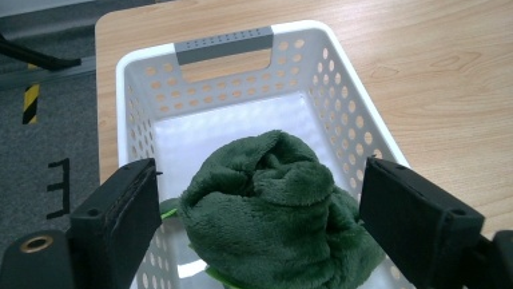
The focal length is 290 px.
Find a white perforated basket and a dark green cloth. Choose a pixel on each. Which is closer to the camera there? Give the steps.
White perforated basket: at (303, 97), depth: about 28.9 cm
Dark green cloth: at (278, 234), depth: about 13.5 cm
Depths: 13.5 < 28.9
Closer to the camera: dark green cloth
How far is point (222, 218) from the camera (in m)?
0.14
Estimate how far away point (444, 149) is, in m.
0.26
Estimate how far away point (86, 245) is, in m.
0.07
